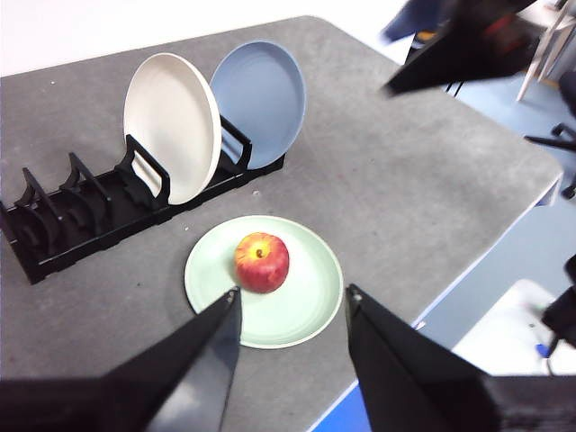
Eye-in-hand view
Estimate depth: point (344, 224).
That's 0.639 m.

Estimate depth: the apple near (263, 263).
That's 0.486 m.

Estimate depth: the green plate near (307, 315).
That's 0.513 m.

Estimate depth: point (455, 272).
That's 0.608 m.

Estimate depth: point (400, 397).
That's 0.085 m.

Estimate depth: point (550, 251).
That's 1.883 m.

